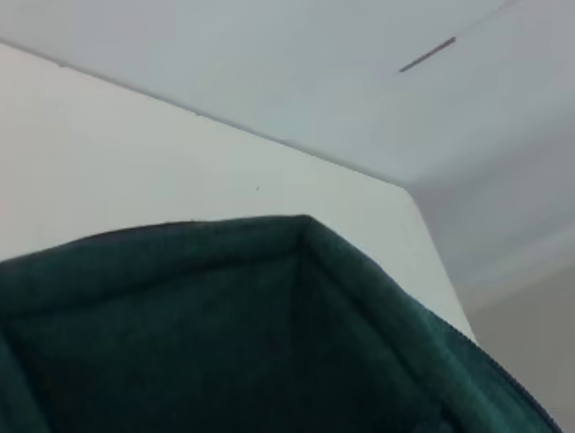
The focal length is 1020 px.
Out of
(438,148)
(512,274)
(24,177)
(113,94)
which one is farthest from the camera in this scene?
(512,274)

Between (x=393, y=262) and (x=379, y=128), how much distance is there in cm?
12.0

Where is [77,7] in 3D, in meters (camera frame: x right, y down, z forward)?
(-0.102, -0.102, 0.506)

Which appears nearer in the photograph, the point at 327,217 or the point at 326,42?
the point at 326,42

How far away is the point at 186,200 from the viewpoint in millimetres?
605

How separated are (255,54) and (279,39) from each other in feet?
0.058

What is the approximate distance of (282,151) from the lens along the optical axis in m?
0.753

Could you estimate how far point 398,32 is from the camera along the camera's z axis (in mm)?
656

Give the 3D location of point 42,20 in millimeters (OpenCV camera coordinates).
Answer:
(-119, -95, 507)

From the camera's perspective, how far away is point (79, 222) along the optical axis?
50.5 centimetres

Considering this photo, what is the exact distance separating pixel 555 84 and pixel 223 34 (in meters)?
0.366

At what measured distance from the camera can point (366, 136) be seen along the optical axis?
810mm

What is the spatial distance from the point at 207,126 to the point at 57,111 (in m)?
0.152

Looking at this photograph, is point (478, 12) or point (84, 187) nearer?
point (84, 187)

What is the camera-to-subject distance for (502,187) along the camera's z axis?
1.077 m

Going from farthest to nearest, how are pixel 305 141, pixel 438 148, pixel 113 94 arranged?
pixel 438 148, pixel 305 141, pixel 113 94

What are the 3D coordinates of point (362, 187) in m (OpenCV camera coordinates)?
(0.064, -0.025, 0.866)

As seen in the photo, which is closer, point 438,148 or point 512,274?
point 438,148

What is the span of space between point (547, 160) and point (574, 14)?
0.331 metres

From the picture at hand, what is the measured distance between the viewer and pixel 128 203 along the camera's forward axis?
550 mm

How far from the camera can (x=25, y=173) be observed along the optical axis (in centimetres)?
48.6

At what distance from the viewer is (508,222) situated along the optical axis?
48.11 inches

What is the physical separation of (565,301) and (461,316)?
0.726 metres
